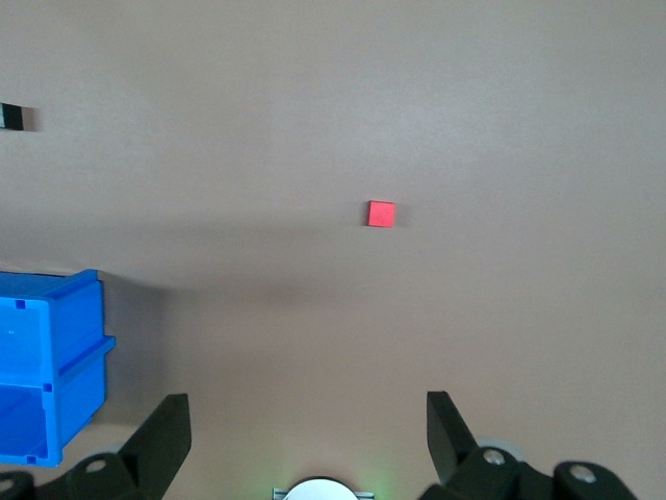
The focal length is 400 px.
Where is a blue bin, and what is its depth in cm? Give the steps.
Location: (54, 344)
Edge pixels: (57, 277), (57, 464)
Span in the image = 464 − 277 = 187 px
Physical span ≈ 26.6 cm
Depth = focal length × physical span / span in the image = 400 × 26.6 / 187 = 56.9 cm
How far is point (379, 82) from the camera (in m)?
0.591
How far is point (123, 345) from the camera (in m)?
0.690
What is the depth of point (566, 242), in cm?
62.5
